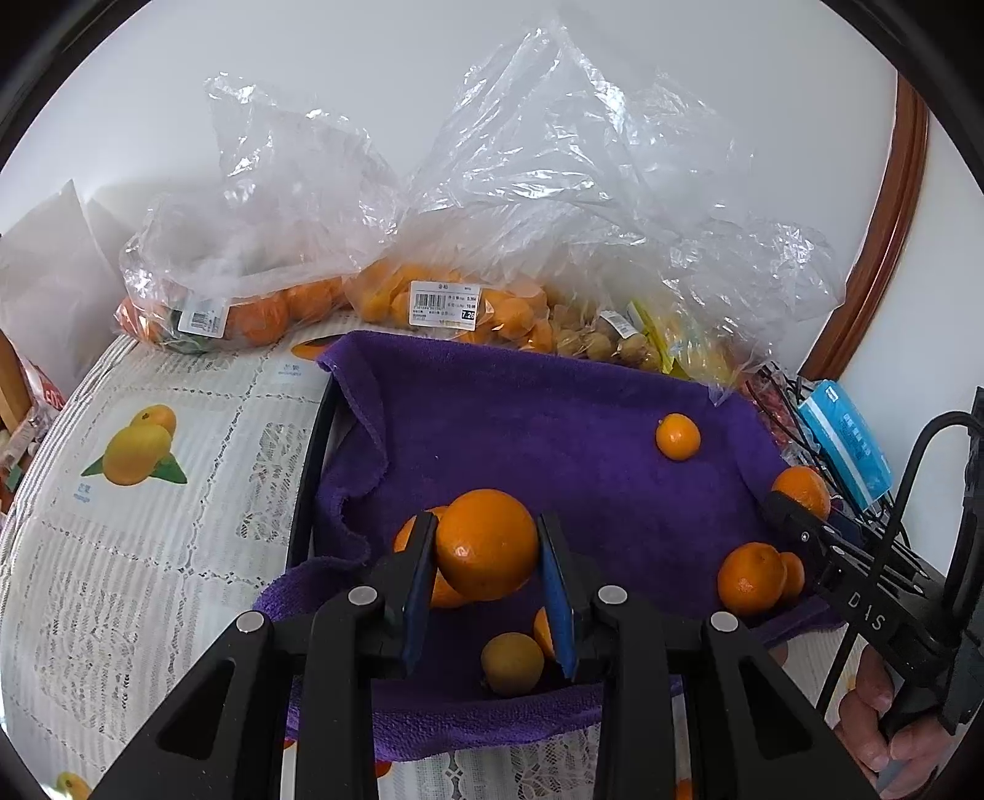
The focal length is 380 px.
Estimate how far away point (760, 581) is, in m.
0.151
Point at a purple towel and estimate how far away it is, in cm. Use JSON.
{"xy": [530, 432], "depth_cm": 24.0}
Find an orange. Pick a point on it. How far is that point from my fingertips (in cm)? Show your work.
Where the fingertips would meet: at (485, 526), depth ≈ 13.1 cm
Orange: at (484, 541), depth ≈ 9.8 cm
Ahead = object depth - fingertip depth = 9.8 - 13.1 = -3.3 cm
Right of the fingertips ≈ 0.0 cm
Down from the fingertips ≈ -0.4 cm
Distance = sqrt(ahead^2 + right^2 + down^2) = sqrt((-3.3)^2 + 0.0^2 + (-0.4)^2) = 3.3 cm
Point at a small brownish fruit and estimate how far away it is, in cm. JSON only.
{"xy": [510, 664], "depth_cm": 11.9}
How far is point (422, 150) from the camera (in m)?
0.286
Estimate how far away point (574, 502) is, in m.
0.207
